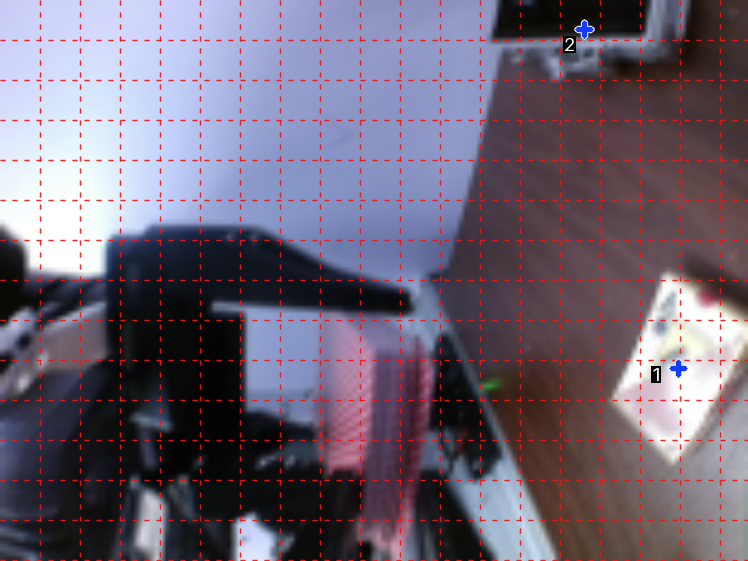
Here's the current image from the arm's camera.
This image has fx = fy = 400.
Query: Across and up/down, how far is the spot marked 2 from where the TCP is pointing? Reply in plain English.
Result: The planar move that aligns the end effector with the spot marked 2 is 13.0 cm right and 15.5 cm up.
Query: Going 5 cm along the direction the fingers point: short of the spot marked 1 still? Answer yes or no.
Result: yes
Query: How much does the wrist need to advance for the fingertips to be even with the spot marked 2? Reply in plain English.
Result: The fingertips would draw even with the spot marked 2 after a forward move of 18.3 cm.
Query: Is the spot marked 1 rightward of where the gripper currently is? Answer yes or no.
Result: yes
